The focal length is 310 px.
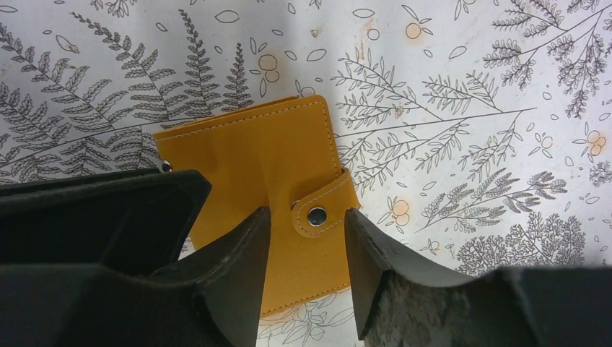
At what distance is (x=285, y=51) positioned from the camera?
152 millimetres

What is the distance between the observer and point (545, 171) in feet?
0.662

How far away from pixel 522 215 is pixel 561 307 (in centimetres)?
21.0

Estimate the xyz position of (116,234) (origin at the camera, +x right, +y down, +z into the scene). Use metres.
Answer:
(-0.061, 0.018, 0.098)

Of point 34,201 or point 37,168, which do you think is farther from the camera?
point 37,168

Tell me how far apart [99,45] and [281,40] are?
0.264ft

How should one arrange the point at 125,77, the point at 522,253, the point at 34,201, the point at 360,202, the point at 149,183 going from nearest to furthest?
the point at 34,201
the point at 149,183
the point at 125,77
the point at 360,202
the point at 522,253

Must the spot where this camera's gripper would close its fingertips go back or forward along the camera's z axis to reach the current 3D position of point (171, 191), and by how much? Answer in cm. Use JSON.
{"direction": "back", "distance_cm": 3.4}

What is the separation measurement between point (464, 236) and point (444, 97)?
0.291 ft

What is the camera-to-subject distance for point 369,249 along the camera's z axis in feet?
0.302

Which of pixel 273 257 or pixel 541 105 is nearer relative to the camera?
pixel 273 257

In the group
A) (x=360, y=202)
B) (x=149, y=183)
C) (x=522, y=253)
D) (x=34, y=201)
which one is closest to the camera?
(x=34, y=201)

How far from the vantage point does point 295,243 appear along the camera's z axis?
0.156m

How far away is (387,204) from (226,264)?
4.80 inches

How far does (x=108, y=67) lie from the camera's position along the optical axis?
0.451 feet

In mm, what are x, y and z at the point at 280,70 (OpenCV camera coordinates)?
(-14, -52, 153)

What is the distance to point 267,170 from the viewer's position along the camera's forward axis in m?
0.146

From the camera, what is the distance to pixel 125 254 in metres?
0.100

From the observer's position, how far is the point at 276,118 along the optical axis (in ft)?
0.470

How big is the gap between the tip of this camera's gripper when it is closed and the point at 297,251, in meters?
0.021

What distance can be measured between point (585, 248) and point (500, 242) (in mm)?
76

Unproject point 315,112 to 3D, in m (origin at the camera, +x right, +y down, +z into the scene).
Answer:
(0.003, -0.030, 0.148)

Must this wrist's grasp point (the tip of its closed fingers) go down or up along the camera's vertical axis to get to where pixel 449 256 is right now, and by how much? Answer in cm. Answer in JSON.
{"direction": "down", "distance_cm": 3.3}

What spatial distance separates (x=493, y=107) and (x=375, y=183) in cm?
8.4

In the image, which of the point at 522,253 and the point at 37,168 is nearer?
the point at 37,168

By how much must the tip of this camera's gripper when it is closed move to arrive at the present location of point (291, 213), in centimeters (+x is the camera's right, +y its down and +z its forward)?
(-0.8, -0.1, 0.2)

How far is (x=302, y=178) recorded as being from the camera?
15.1cm
